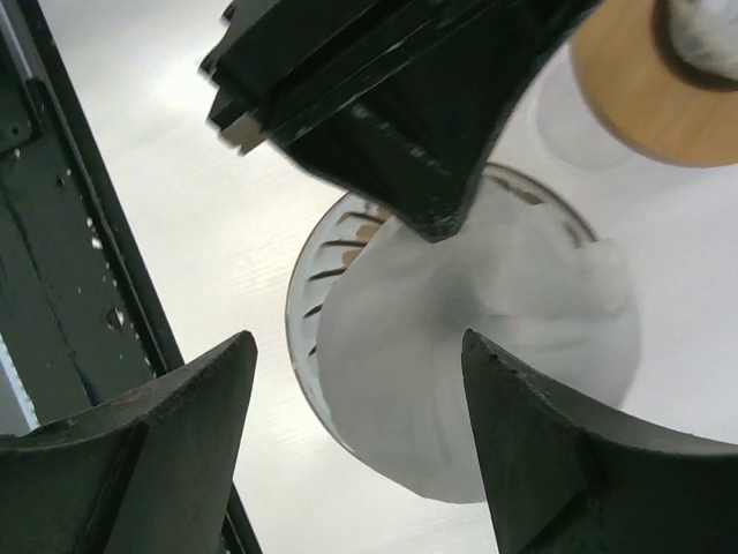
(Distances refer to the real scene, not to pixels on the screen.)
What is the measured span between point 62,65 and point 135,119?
0.079 m

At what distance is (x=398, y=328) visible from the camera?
161mm

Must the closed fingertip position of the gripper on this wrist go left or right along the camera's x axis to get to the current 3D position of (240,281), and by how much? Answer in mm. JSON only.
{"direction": "left", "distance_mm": 101}

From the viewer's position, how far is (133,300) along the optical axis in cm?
37.9

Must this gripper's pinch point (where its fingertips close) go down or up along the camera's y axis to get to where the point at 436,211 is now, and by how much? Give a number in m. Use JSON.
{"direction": "up", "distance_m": 0.042}

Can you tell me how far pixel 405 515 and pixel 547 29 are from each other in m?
0.370

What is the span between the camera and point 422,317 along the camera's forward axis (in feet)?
0.534

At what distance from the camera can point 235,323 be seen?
1.215 feet

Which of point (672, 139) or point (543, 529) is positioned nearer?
point (543, 529)

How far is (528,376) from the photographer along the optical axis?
10.4cm

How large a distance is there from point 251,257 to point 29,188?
200 mm

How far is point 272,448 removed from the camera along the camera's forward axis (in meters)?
0.377

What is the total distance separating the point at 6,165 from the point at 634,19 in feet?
1.492

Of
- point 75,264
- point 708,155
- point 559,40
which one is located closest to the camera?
point 559,40

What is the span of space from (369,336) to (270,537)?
1.035ft

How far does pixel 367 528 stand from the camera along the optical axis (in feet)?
1.225

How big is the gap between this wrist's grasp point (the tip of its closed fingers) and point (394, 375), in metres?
0.020

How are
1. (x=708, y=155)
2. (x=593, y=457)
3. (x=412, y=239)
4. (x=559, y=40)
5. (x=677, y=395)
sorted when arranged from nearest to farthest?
(x=593, y=457), (x=559, y=40), (x=412, y=239), (x=708, y=155), (x=677, y=395)

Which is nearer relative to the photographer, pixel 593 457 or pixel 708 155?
pixel 593 457

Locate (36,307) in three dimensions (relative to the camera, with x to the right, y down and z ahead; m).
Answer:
(-0.284, 0.023, 0.381)

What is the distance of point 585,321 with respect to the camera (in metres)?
0.132

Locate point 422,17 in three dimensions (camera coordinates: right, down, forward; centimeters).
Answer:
(1.0, -4.8, 8.2)

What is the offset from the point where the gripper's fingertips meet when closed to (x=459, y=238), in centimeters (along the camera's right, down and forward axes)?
(3.5, -3.5, 0.6)

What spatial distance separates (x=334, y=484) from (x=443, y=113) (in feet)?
1.104

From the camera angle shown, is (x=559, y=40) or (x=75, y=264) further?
(x=75, y=264)

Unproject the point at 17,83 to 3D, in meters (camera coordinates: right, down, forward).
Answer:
(-0.286, -0.160, 0.364)

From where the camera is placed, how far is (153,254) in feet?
1.222
